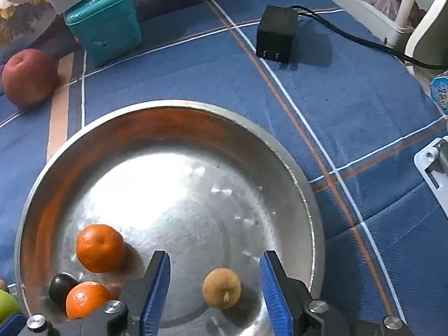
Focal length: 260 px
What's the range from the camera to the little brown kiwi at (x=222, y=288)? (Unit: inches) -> 6.1in.
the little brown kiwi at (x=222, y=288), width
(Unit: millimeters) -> 25mm.
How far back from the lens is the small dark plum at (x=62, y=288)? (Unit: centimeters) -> 16.7cm.
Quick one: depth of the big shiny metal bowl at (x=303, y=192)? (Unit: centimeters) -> 16.3cm.
